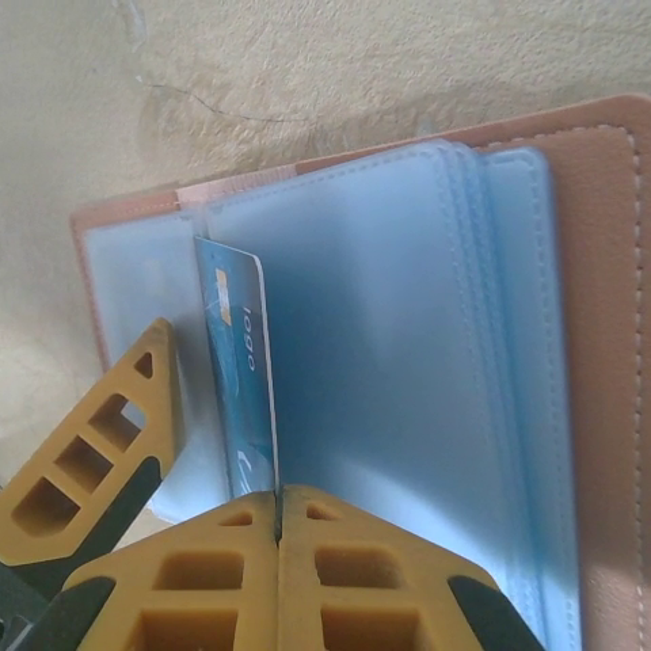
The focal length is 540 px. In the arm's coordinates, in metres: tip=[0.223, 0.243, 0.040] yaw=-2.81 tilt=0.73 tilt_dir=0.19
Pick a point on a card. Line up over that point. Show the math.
Card: at (242, 360)
Spot straight below the gripper: (351, 461)
Gap right in the image ≈ -0.022 m
Gap up in the image ≈ 0.019 m
Image right, in the arm's axes = (cos(yaw), sin(yaw)) = (cos(-2.81), sin(-2.81)) = (-0.946, -0.326)
Image up, in the arm's axes = (-sin(yaw), cos(yaw)) = (0.326, -0.946)
Move = gap right × image right + gap up × image up = -0.022 × (-0.946, -0.326) + 0.019 × (0.326, -0.946) = (0.027, -0.011) m
Goal = tip + move = (0.223, 0.243) + (0.027, -0.011) = (0.250, 0.232) m
Distance to move = √(0.027² + (-0.011)²) = 0.029 m
Lined up to begin with (within 0.02 m)? 0.029 ≥ 0.02, so no
